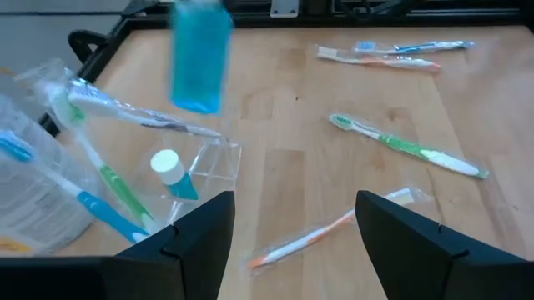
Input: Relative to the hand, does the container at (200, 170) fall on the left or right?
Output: left
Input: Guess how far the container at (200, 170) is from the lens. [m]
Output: 0.328 meters
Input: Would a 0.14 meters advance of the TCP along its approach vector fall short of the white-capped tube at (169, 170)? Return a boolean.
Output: false
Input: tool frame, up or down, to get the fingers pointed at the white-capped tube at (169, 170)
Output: down
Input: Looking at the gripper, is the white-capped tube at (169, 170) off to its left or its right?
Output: left
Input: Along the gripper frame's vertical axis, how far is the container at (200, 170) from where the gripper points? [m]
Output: down by 0.077 meters
